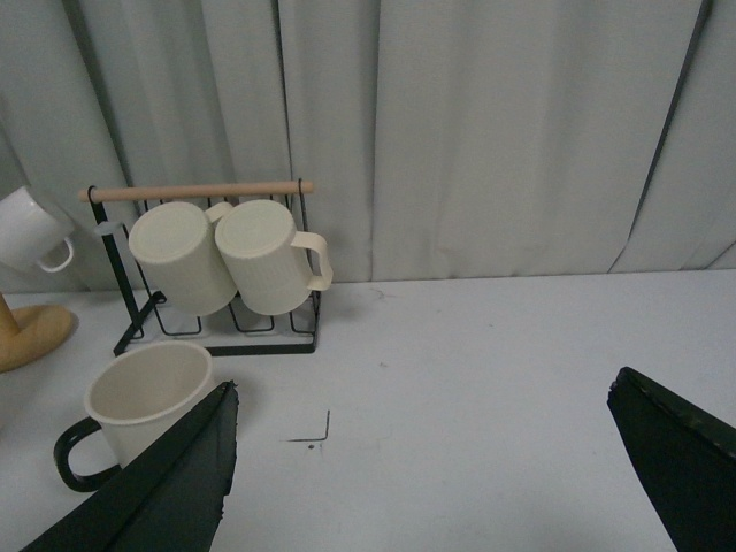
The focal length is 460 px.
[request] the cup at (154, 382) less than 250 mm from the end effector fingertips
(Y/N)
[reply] N
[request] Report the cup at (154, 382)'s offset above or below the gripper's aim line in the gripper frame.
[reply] 212 mm down
